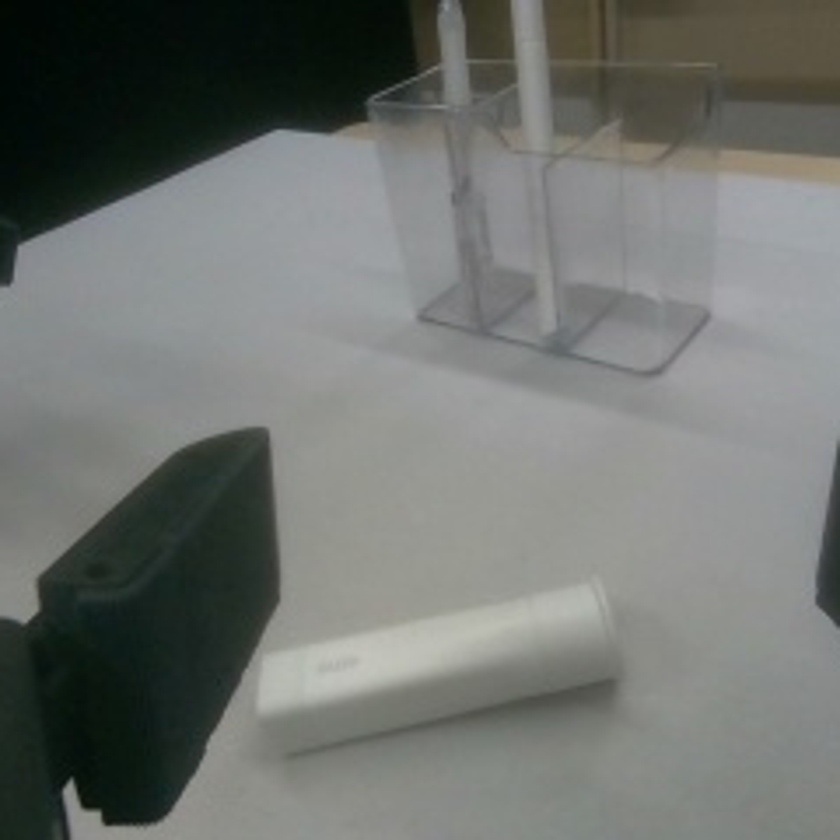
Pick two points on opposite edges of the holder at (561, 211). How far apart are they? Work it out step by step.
Actual size ≈ 14.0 cm
Edges: (375, 134), (714, 221)
Size in pixels = √((714 − 375)² + (221 − 134)²) = 350 px
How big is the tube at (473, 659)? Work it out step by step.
Actual size ≈ 8.7 cm
Edges: (258, 709), (613, 627)
Size in pixels = √((613 − 258)² + (709 − 627)²) = 364 px
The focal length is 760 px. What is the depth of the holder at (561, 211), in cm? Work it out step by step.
Distance from the camera = focal length × actual size ÷ size in pixels = 760 × 14.0 ÷ 350 = 30.4 cm
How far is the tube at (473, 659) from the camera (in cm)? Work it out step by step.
Distance from the camera = focal length × actual size ÷ size in pixels = 760 × 8.7 ÷ 364 = 18.2 cm
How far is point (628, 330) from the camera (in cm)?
29.3
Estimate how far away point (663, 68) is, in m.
0.285
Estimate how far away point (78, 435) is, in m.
0.328
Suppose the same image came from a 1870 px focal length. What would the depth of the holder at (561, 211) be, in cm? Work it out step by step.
Distance from the camera = focal length × actual size ÷ size in pixels = 1870 × 14.0 ÷ 350 = 74.8 cm
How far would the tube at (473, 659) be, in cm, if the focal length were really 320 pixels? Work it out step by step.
Distance from the camera = focal length × actual size ÷ size in pixels = 320 × 8.7 ÷ 364 = 7.6 cm
